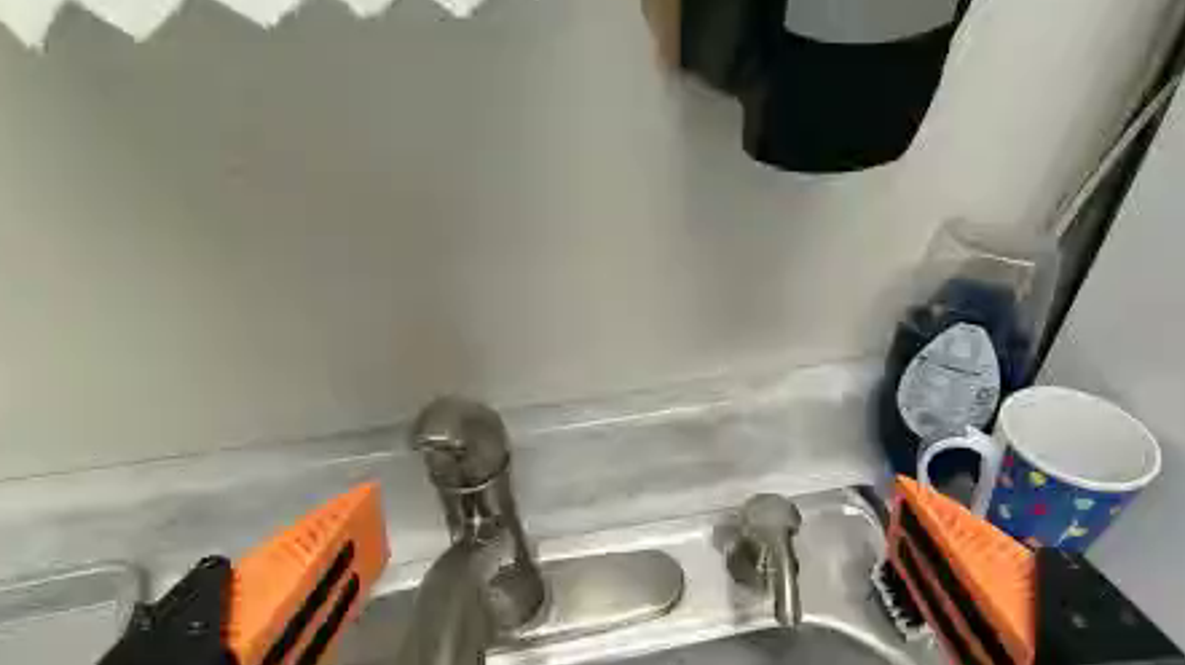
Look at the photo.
Q1. What's the distance from my viewpoint to the blue patterned cup at x=1068, y=457? (in mm)
A1. Maybe 392 millimetres.

Q2. What is the longest dimension of the soap bottle at x=961, y=360? (in mm)
A2. Roughly 157 millimetres at its longest.

Q3. What depth does the camera see the soap bottle at x=961, y=360 at? (in mm)
A3. Close to 433 millimetres.

